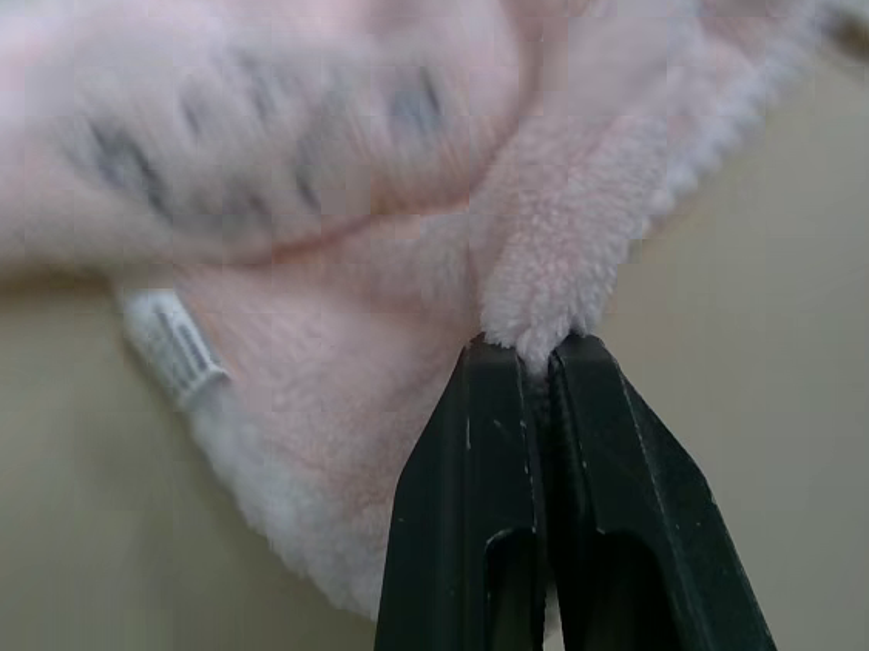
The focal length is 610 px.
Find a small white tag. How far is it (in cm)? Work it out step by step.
Position in the image: (172, 341)
Opposite edges: (142, 361), (195, 326)
Apparent size = √((195 - 142)² + (361 - 326)²) = 64 px
Real size ≈ 1.2 cm
Depth = focal length × real size / apparent size = 610 × 1.2 / 64 = 11.4 cm
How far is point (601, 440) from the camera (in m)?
0.066
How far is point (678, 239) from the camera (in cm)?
10.3
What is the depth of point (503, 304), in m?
0.085
